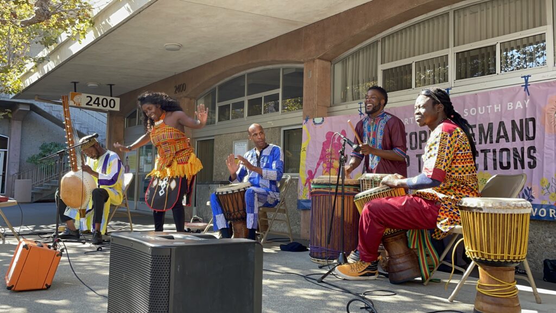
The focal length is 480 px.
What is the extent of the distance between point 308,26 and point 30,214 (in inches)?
313

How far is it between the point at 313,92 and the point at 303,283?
4.00 m

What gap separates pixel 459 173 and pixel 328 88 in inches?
160

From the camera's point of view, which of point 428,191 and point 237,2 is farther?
point 237,2

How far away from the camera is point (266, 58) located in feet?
26.5

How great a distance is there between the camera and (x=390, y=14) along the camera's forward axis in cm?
603

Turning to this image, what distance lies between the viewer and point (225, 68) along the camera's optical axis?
9047mm

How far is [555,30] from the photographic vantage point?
4812 mm

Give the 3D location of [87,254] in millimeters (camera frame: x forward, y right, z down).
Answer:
(4965, -1977, 1012)

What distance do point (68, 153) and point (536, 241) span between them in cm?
514

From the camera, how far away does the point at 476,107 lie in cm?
502

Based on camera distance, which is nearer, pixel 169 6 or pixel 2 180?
pixel 169 6

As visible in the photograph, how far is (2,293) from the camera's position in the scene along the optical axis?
10.7ft

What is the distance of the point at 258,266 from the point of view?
2.12m

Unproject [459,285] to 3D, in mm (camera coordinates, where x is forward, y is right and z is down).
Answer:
(3180, 1205, 858)

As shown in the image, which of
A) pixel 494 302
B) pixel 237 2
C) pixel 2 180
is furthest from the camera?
pixel 2 180

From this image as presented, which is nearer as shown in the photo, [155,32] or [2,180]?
[155,32]

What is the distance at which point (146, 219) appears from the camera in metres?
9.87

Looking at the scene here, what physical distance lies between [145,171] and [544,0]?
10097 millimetres

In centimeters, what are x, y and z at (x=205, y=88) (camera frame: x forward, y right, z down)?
(1017, -154, -145)

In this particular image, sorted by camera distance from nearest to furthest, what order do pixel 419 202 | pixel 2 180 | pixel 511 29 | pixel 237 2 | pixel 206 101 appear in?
pixel 419 202 < pixel 511 29 < pixel 237 2 < pixel 206 101 < pixel 2 180

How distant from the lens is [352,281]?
3.90m

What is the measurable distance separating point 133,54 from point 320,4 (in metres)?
4.28
